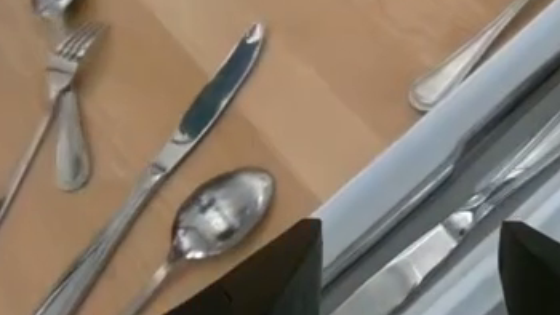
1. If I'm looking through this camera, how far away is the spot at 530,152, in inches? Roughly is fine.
roughly 9 in
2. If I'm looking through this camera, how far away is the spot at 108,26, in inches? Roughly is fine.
roughly 14 in
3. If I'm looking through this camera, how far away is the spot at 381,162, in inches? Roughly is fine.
roughly 9 in
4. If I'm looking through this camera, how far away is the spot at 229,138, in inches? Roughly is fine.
roughly 12 in
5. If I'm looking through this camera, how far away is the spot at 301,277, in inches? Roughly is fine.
roughly 3 in
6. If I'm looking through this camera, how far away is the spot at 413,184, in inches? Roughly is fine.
roughly 10 in
